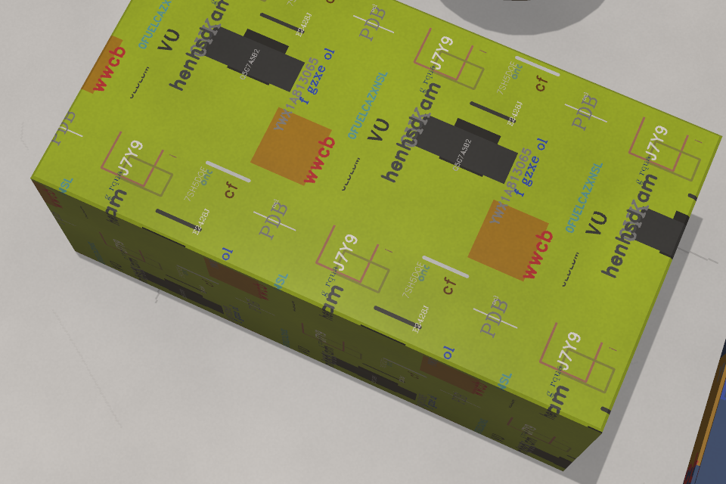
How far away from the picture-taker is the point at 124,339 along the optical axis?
1.362 feet

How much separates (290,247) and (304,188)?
0.016 m

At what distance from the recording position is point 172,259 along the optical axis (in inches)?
14.76

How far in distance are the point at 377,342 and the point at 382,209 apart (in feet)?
0.112

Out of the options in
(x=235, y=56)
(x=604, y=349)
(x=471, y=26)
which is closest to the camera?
(x=604, y=349)

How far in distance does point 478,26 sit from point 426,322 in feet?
0.439

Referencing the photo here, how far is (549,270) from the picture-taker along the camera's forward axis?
355 millimetres

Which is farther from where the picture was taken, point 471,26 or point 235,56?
point 471,26

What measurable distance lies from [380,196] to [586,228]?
0.175 ft

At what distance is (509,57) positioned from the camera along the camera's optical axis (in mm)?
373

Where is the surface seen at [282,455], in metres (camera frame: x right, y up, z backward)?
(-0.023, -0.062, -0.405)

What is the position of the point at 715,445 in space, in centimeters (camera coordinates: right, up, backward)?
(10.0, -5.8, -39.5)

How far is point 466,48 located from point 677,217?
71 mm

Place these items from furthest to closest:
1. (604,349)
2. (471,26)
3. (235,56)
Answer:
1. (471,26)
2. (235,56)
3. (604,349)

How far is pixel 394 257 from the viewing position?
1.167 ft

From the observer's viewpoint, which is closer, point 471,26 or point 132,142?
point 132,142

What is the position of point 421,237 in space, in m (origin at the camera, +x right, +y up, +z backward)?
(0.015, 0.001, -0.358)

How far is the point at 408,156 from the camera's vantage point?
0.364m

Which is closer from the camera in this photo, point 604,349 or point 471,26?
point 604,349

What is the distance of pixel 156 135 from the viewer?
365 mm

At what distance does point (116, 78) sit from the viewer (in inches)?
14.56

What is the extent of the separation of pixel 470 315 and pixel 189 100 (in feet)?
0.306

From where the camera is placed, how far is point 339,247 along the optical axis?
35.6 centimetres
